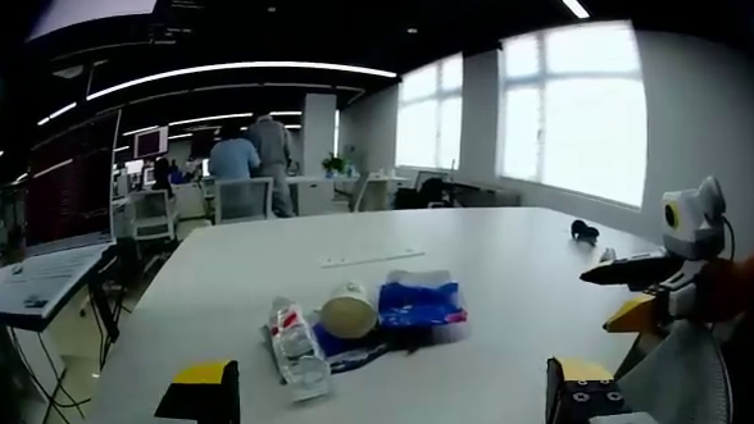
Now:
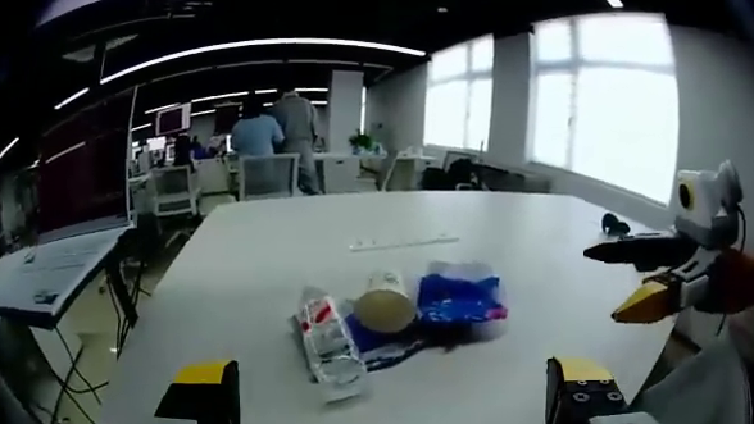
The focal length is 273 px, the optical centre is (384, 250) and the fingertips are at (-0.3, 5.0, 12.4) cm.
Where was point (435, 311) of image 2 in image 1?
[395, 317]
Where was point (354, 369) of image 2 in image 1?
[319, 369]
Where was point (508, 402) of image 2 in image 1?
[472, 400]
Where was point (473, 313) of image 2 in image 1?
[433, 317]
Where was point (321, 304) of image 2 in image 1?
[288, 311]
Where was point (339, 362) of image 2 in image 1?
[305, 363]
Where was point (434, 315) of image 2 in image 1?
[394, 320]
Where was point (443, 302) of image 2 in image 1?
[403, 308]
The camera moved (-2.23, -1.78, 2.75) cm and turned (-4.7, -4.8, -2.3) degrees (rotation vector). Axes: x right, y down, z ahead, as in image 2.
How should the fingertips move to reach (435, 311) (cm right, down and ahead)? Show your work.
Match in image 1: (395, 317)
Lens distortion: small
Corrected for the turn = (395, 317) rotated by (4.7, 4.8, 2.3) degrees = (415, 295)
Parallax in x = 415 - 435 = -20 px
Pixels from centre = 415 - 384 = 31 px
Depth = (focal length · move right - pixels from centre · move ahead) / parallax = (273 · (-2.23) - 31 · 2.75) / (-20) = (-608.79 - 85.25) / (-20) = -694.04 / (-20) = 34.7 cm
Right of the camera ≈ 6.7 cm
Down from the camera ≈ 8.0 cm
Offset = (right, down, depth) - fingertips = (6.7, 8.0, 34.7) - (-0.3, 5.0, 12.4) = (7.0, 3.0, 22.3) cm
Would closing now pinch that exact spot? no
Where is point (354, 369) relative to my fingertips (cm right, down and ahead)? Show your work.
Match in image 1: (319, 369)
Lens distortion: too large to triangulate
Estimated depth ≈ 27.6 cm
Right of the camera ≈ -3.3 cm
Down from the camera ≈ 13.0 cm
Offset = (right, down, depth) - fingertips = (-3.3, 13.0, 27.6) - (-0.3, 5.0, 12.4) = (-3.0, 8.0, 15.2) cm
Would closing now pinch that exact spot? no
